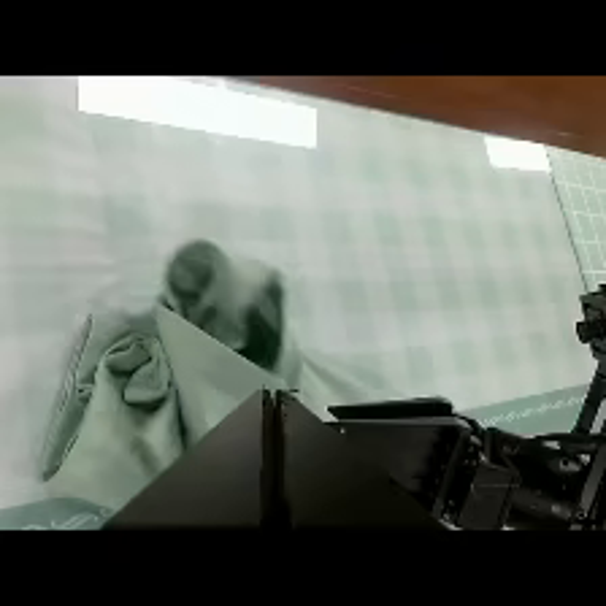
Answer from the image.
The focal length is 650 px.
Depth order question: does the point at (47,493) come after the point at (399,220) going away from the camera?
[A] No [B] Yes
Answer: A
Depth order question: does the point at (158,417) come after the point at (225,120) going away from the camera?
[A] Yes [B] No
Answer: B
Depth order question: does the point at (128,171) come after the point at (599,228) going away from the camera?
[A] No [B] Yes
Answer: A
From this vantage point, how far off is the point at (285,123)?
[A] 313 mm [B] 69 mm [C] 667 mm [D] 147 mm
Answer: C
